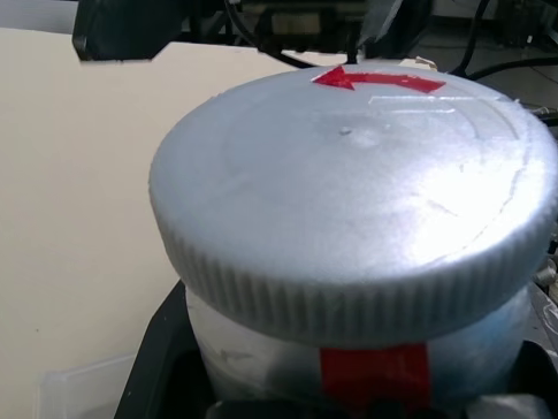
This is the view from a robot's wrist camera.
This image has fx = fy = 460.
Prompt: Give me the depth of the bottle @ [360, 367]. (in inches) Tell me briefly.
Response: In camera coordinates, the bottle @ [360, 367] has a depth of 2.4 inches.

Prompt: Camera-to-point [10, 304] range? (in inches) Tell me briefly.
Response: Point [10, 304] appears at a camera distance of 10.8 inches.

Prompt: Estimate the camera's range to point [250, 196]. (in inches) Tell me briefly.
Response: The depth of point [250, 196] is 2.6 inches.

